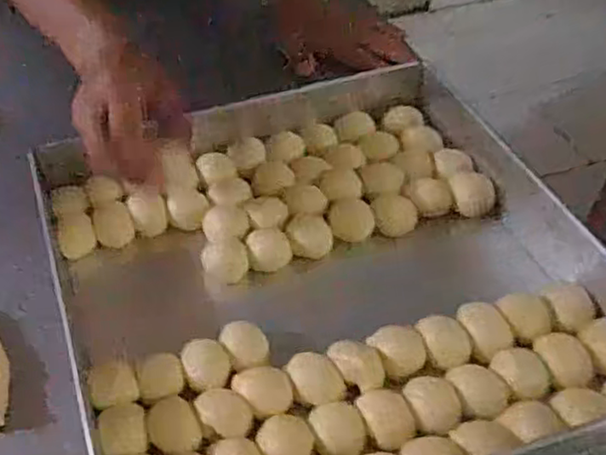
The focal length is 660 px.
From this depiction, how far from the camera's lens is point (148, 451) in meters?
0.442

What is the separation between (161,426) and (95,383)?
0.062 meters

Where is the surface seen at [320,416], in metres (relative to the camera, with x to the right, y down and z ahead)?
(0.012, 0.136, 0.474)

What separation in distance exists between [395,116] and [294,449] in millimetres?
398

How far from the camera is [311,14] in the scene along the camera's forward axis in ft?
3.233

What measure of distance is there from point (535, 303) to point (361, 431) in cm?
18.2

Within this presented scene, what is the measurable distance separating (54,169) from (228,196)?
16.3 centimetres

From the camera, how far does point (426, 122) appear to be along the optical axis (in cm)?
72.6

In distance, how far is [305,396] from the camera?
0.490m

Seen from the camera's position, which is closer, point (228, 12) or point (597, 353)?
point (597, 353)

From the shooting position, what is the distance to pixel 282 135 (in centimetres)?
69.3

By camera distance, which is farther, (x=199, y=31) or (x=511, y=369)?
(x=199, y=31)

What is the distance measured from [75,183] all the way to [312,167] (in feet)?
0.744

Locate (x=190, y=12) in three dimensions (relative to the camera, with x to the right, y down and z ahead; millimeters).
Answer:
(-163, -304, 963)

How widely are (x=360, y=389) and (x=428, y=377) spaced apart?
0.166 feet

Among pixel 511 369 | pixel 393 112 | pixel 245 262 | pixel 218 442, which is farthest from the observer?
pixel 393 112

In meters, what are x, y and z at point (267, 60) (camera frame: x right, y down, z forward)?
(-0.055, -0.242, 0.999)

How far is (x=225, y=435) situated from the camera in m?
0.455

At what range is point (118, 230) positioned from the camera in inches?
23.84

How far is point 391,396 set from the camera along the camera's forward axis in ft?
1.597

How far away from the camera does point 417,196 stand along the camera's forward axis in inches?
25.09

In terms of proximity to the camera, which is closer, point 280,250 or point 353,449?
point 353,449

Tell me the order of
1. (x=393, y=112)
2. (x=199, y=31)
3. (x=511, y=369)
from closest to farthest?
1. (x=511, y=369)
2. (x=393, y=112)
3. (x=199, y=31)
